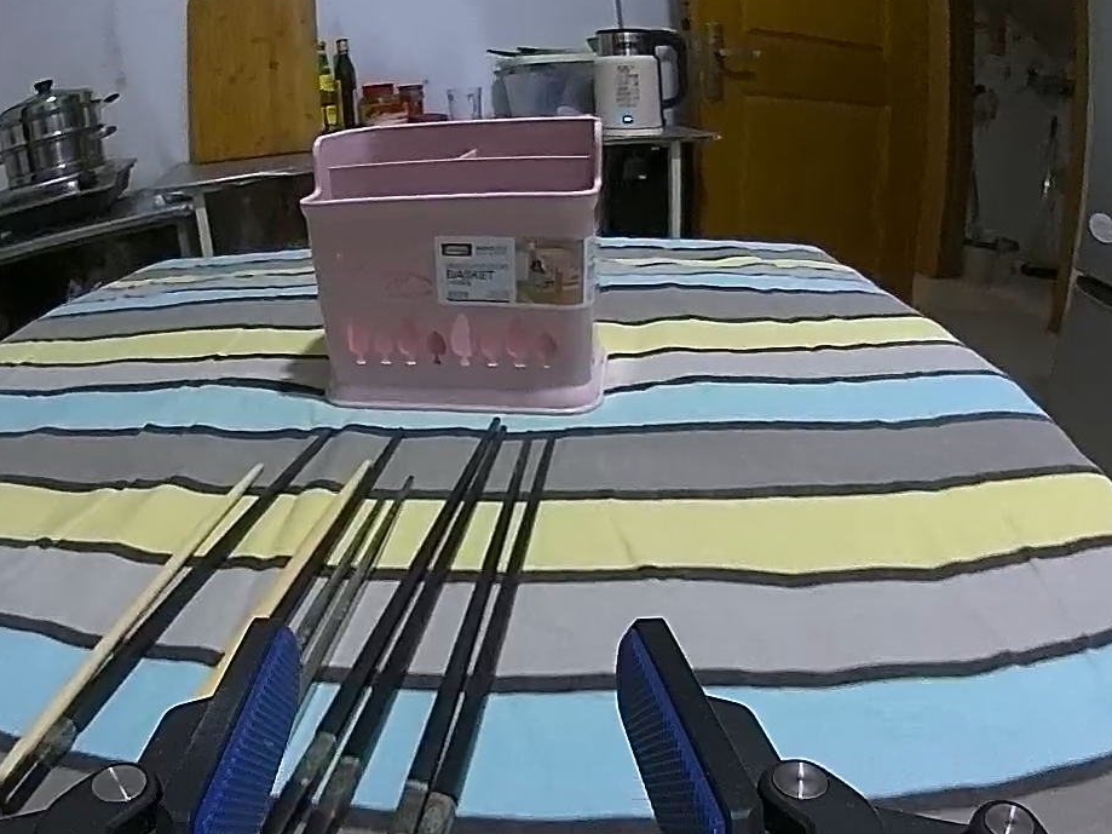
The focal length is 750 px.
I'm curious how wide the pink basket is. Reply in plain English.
Probably around 13.8 centimeters.
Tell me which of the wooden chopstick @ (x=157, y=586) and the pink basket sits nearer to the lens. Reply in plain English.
That would be the wooden chopstick.
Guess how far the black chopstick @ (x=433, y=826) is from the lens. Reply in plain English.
Maybe 16.9 centimeters.
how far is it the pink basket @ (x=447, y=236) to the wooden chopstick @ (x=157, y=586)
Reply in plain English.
The distance is about 20.1 centimeters.
